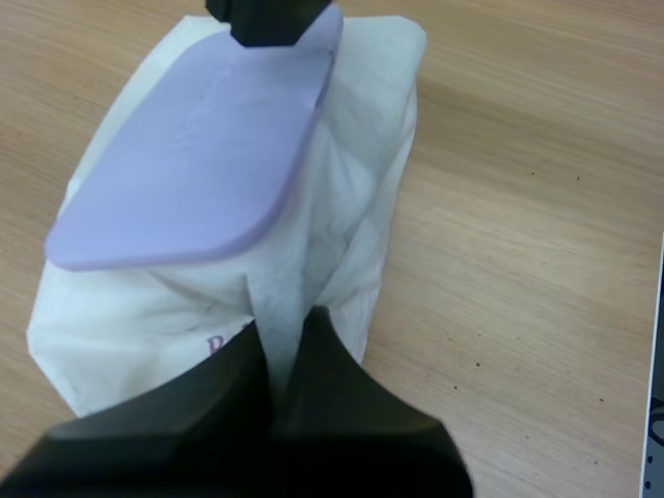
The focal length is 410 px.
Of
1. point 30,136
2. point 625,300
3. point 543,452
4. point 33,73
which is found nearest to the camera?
point 543,452

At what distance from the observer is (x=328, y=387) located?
0.254ft

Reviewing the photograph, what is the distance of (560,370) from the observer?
169 millimetres

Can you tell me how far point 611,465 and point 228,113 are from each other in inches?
7.42

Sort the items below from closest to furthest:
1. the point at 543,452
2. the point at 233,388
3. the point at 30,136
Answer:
the point at 233,388
the point at 543,452
the point at 30,136

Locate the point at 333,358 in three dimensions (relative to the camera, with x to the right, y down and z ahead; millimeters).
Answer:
(-1, 26, 95)

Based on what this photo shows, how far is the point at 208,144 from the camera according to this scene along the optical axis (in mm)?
115

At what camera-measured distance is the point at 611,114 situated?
0.23m

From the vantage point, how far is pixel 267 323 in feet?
0.36

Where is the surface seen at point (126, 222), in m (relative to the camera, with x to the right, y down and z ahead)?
(-0.055, -0.007, 0.104)

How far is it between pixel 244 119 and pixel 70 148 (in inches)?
5.95

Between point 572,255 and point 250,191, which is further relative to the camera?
point 572,255

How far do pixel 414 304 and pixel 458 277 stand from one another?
25 millimetres

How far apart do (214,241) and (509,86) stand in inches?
8.71

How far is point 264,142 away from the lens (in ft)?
0.37

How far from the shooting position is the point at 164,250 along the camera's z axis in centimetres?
9.6

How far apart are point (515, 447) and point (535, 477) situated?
0.01 metres

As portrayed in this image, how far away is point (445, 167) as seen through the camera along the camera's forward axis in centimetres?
21.5

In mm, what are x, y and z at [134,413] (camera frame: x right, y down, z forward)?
(-33, 27, 65)

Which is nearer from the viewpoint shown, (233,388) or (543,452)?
(233,388)

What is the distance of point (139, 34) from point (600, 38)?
0.30 m

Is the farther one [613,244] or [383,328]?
[613,244]

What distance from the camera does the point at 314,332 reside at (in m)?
0.11
